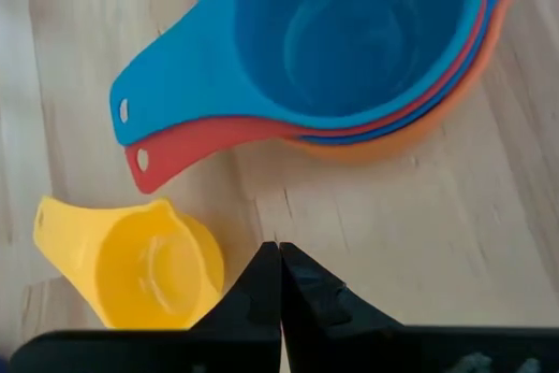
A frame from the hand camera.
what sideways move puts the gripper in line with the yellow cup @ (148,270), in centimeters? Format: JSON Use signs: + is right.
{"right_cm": -6.5}

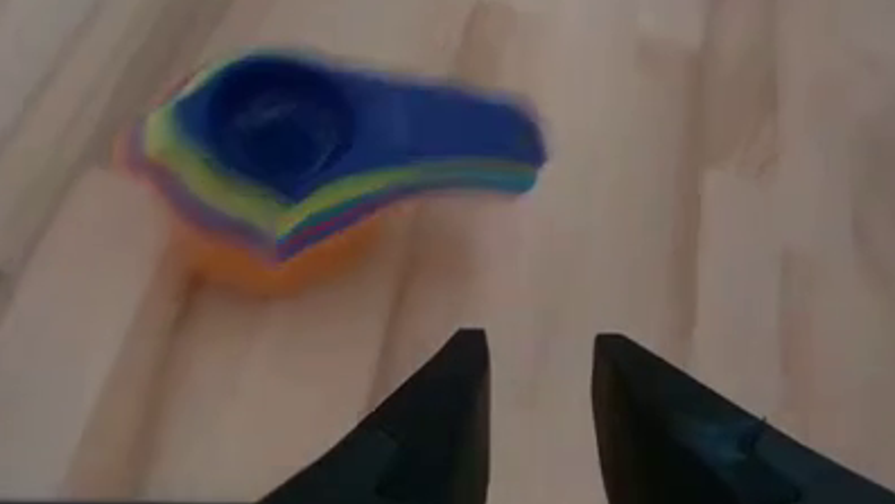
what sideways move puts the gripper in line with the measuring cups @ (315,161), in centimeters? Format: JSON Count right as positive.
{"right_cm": -7.0}

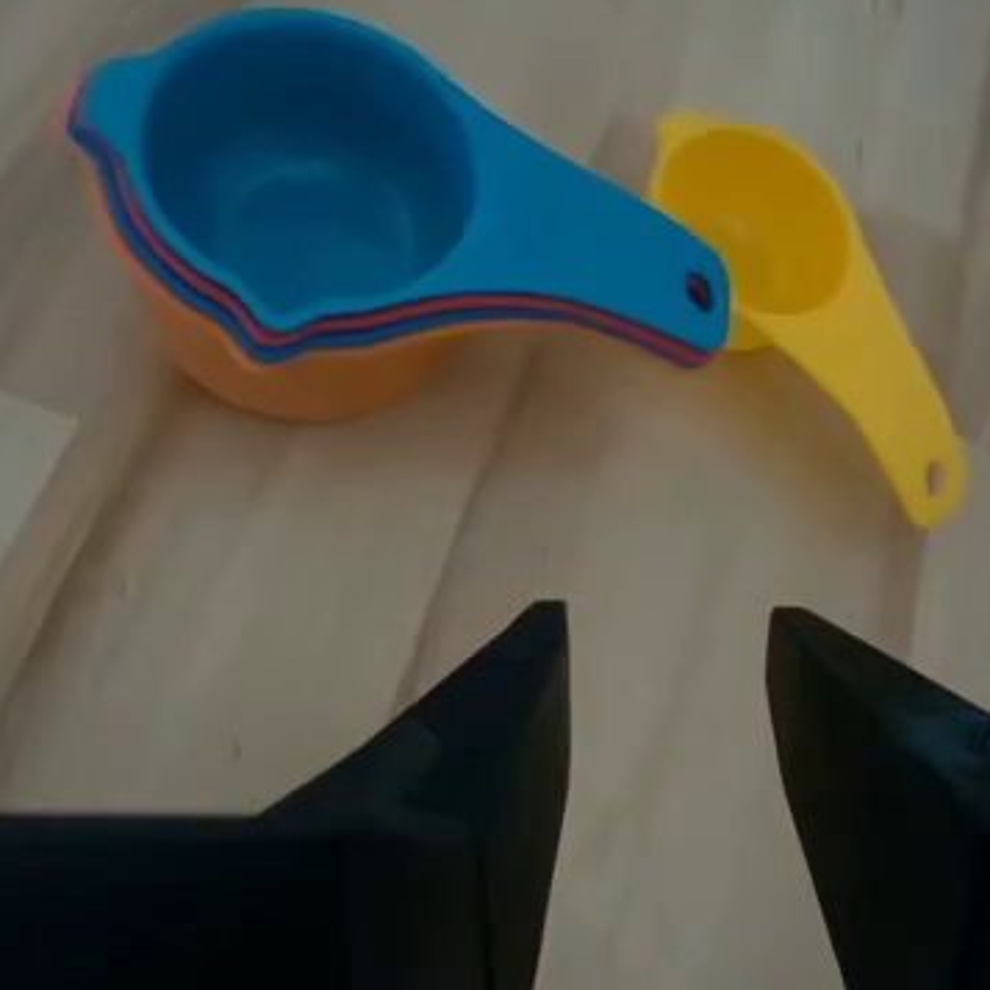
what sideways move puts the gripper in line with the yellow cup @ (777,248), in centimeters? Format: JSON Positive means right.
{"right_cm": 4.5}

